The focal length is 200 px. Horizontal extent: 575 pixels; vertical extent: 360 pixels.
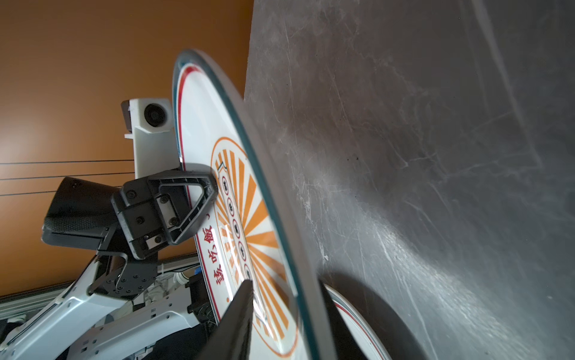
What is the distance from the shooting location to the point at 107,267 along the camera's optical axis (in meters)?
0.27

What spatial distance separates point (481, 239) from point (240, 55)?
52.3 cm

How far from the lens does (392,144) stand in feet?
0.59

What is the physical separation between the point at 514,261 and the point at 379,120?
126 mm

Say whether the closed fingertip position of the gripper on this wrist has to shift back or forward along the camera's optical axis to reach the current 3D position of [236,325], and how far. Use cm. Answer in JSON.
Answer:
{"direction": "back", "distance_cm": 2.7}

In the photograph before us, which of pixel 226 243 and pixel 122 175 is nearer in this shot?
pixel 226 243

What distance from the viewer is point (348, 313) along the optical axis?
0.22 m

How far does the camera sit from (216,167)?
0.492 ft

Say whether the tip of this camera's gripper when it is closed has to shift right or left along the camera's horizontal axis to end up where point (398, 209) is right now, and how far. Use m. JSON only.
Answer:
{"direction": "right", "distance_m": 0.104}

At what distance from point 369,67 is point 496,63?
9.3cm

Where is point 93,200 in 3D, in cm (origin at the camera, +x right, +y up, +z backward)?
(-20.5, -2.7, -22.0)

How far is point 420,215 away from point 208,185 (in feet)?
0.56

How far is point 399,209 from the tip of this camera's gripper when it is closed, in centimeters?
13.5

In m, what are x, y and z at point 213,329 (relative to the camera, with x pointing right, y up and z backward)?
(-0.130, -0.278, -0.387)

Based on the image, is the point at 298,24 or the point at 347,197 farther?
the point at 298,24

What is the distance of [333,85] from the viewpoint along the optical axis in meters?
0.24

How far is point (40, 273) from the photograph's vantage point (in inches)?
21.85

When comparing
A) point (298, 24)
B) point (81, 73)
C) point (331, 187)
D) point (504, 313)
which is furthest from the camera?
point (81, 73)

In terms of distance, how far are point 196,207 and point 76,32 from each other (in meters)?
0.46

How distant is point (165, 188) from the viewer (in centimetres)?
18.6

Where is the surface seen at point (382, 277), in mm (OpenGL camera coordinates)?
(98, -93, -194)

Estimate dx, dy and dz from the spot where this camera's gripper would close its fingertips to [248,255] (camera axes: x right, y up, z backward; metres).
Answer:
(-0.020, 0.002, -0.035)

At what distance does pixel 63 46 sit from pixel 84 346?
19.48 inches

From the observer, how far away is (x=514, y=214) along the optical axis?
11.7 centimetres

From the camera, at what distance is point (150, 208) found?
191 millimetres

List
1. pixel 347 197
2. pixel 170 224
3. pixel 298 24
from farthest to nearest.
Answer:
pixel 298 24
pixel 347 197
pixel 170 224

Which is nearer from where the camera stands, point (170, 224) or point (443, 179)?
point (443, 179)
